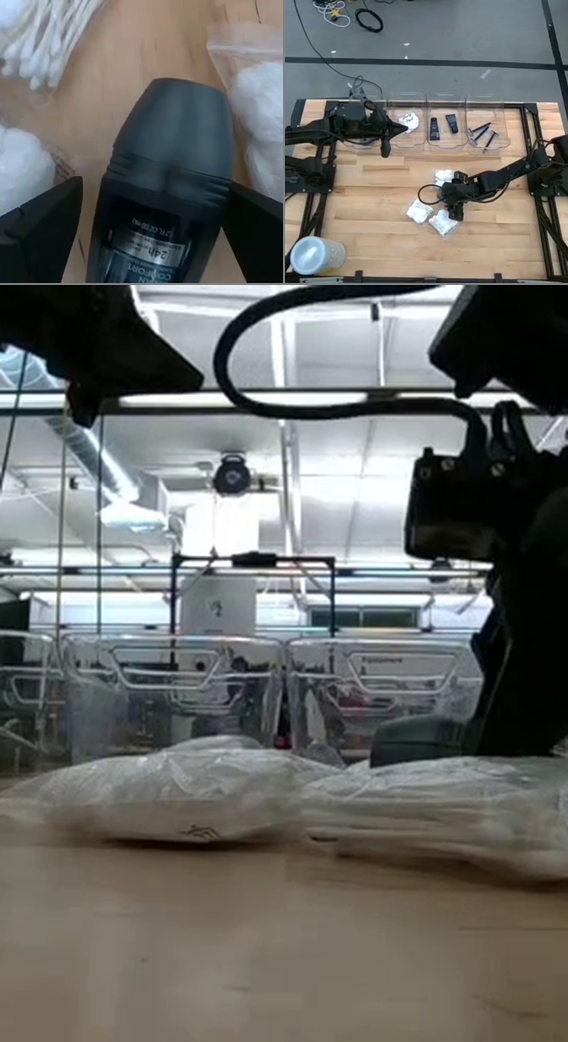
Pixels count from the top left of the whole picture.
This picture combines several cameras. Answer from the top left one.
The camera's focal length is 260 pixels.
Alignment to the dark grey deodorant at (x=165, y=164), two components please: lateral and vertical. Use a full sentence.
Centering the claw on the dark grey deodorant at (x=165, y=164) means moving it 1 mm to the right and 20 mm up.
